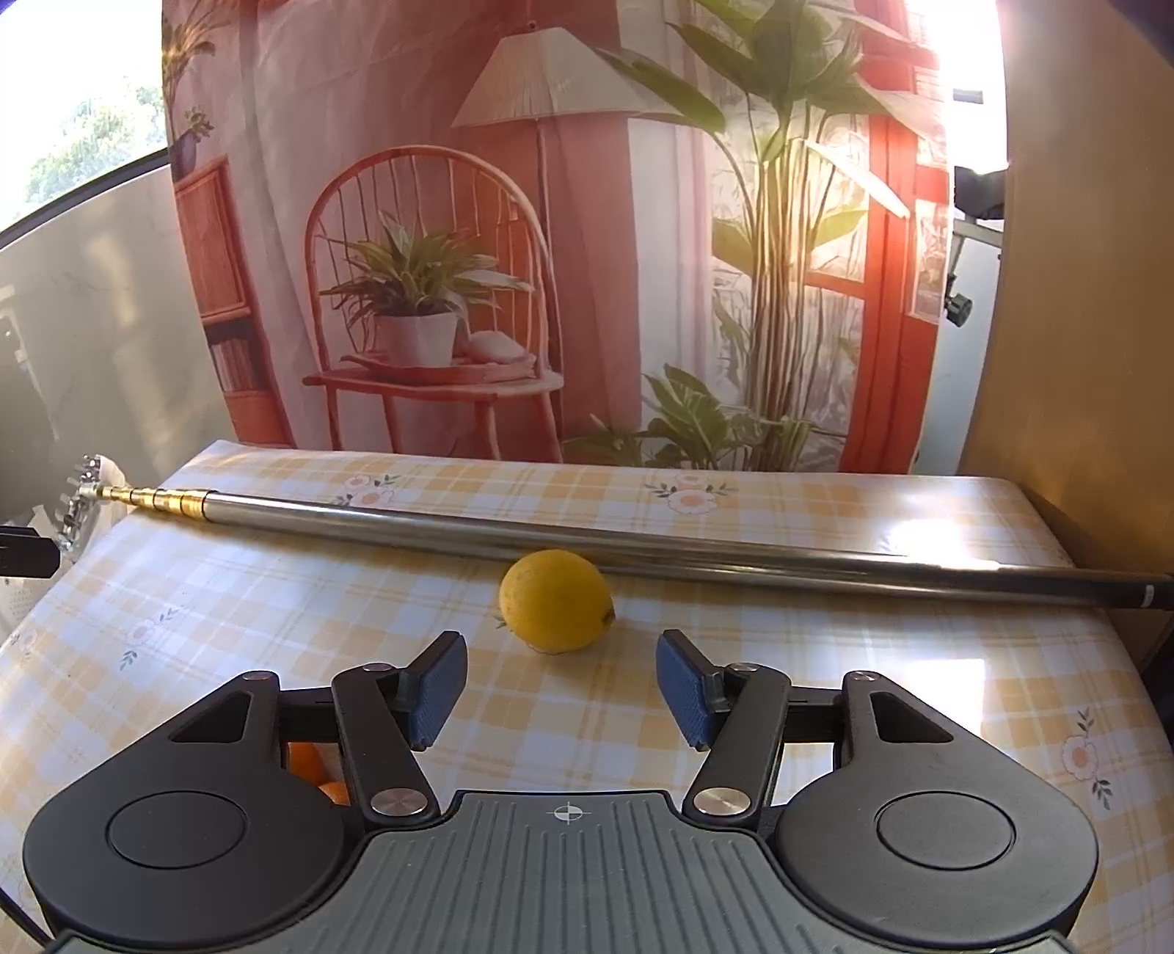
<question>Compare the table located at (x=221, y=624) with the lemon: which one is closer to the camera?</question>
<answer>the lemon</answer>
<question>What width must the gripper clear to close on the lemon in cm?</question>
<answer>about 6.0 cm</answer>
